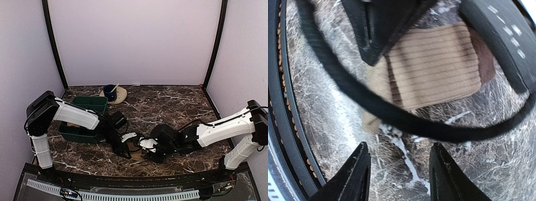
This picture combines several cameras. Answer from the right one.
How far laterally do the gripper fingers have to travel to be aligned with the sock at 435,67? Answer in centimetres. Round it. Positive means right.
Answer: 4
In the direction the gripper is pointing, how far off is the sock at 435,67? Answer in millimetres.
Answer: 83
